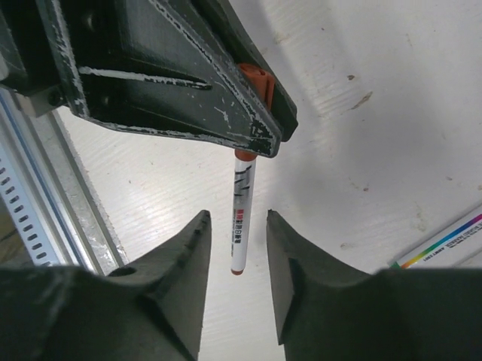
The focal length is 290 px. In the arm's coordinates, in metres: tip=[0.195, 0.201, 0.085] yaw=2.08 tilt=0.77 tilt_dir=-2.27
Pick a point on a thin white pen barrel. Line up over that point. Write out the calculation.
Thin white pen barrel: at (245, 169)
Where the gripper would land: (244, 213)
Error right in the image ~ 0.005 m
Error up in the image ~ 0.025 m
Image right, in the arm's axes = (cos(yaw), sin(yaw)) = (cos(2.08), sin(2.08)) = (-0.487, 0.873)
Image up, in the arm's axes = (-sin(yaw), cos(yaw)) = (-0.873, -0.487)
Move = error right * image right + error up * image up = 0.005 * (-0.487, 0.873) + 0.025 * (-0.873, -0.487) = (-0.024, -0.008) m
Goal = tip + move = (0.195, 0.201) + (-0.024, -0.008) = (0.171, 0.193) m
Distance to move = sqrt((-0.024)**2 + (-0.008)**2) = 0.025 m
Already lined up (within 0.02 m)? 0.025 >= 0.02, so no
